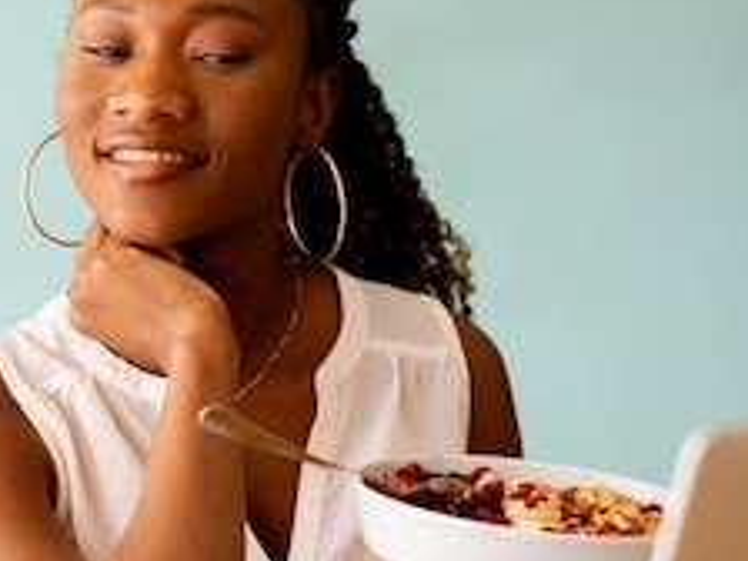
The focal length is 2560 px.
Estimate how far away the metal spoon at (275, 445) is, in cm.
143.3
